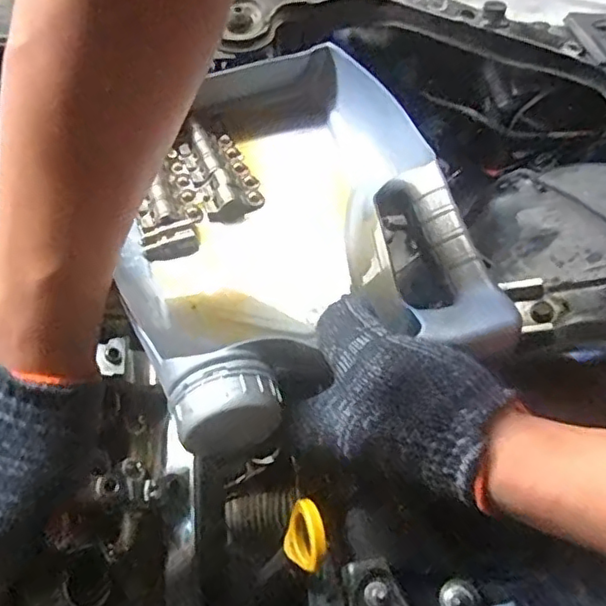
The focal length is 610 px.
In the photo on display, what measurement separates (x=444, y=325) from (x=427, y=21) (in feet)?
1.411

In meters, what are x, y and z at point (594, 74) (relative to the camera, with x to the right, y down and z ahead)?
(0.271, -0.212, 0.560)

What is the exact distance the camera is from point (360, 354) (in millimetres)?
269

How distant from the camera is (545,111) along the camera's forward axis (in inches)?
24.68

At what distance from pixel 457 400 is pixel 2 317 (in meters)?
0.224

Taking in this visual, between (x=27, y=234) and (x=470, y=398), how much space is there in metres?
0.219

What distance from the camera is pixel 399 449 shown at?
0.913ft

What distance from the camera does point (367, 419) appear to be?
0.277m

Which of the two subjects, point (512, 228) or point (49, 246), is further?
point (512, 228)

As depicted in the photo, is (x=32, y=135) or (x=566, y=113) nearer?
(x=32, y=135)

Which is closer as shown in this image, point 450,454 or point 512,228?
point 450,454

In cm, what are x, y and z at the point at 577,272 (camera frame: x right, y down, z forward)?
(22.1, -2.5, 49.1)

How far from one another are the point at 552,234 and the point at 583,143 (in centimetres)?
16.6

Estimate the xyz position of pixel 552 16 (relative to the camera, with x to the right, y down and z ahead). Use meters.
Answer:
(0.257, -0.295, 0.619)

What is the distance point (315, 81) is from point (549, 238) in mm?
248

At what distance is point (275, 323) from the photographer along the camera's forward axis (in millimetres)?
391

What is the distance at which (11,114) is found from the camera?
0.269m

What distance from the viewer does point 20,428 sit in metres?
0.310

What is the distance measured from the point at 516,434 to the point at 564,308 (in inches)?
5.30

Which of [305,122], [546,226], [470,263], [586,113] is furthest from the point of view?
[586,113]

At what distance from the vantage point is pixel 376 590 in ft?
1.061

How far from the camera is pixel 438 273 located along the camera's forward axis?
0.342m

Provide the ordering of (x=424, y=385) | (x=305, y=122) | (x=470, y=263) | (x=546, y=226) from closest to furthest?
1. (x=424, y=385)
2. (x=470, y=263)
3. (x=305, y=122)
4. (x=546, y=226)
